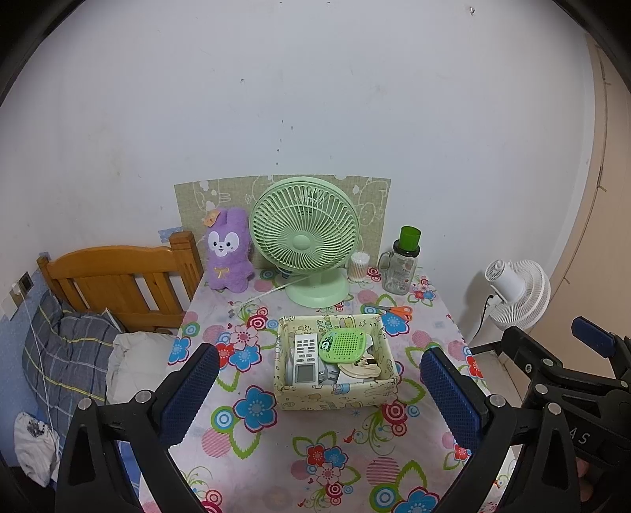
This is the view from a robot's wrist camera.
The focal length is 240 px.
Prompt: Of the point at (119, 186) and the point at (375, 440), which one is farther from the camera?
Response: the point at (119, 186)

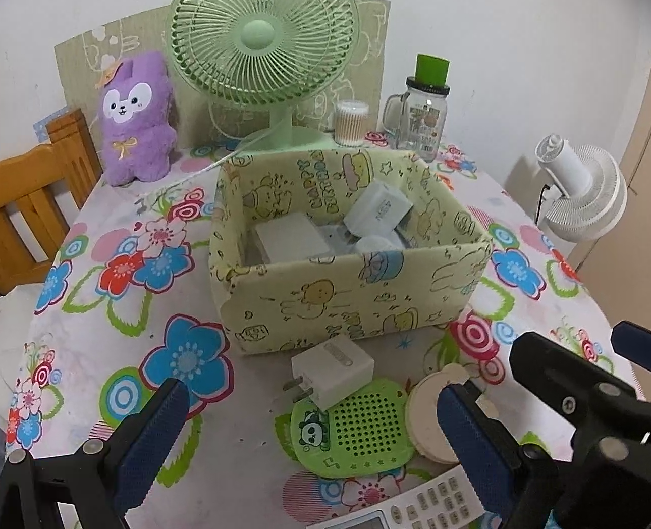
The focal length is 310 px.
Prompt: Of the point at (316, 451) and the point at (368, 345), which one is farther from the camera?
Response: the point at (368, 345)

